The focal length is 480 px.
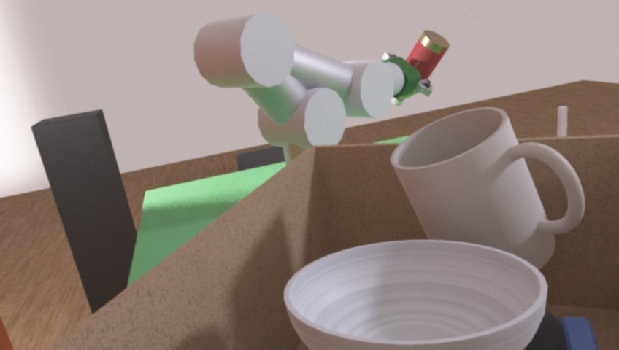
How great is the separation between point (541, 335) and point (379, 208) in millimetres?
246

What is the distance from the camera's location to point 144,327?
27.0 cm

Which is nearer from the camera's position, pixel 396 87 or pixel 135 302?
pixel 135 302

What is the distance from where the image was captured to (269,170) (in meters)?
1.044

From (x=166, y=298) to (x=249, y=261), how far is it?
3.82 inches

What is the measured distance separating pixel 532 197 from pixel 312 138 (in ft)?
1.342

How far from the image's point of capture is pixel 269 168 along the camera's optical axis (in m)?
1.055

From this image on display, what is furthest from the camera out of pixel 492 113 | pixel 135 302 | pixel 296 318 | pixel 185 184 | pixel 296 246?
pixel 185 184

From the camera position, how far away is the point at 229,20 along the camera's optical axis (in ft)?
2.119

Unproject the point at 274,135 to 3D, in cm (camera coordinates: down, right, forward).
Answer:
(-6.2, -5.7, 76.4)

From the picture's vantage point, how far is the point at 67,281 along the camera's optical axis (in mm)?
2544

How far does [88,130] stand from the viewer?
1920mm

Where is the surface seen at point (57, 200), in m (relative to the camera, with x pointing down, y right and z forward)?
(0.103, -1.034, 1.959)

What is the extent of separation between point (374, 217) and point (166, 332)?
272 millimetres

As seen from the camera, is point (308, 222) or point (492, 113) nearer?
point (492, 113)

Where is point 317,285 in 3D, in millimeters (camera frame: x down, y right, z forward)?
(69, 5, 299)

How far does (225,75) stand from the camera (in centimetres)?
65.4

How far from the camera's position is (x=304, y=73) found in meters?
0.712

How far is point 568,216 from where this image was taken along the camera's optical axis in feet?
1.082

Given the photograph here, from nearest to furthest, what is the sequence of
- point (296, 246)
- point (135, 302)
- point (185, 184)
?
point (135, 302)
point (296, 246)
point (185, 184)

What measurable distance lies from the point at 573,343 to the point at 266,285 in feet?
0.752

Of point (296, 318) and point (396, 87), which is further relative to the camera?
point (396, 87)

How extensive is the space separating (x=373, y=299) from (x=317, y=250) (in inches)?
7.68
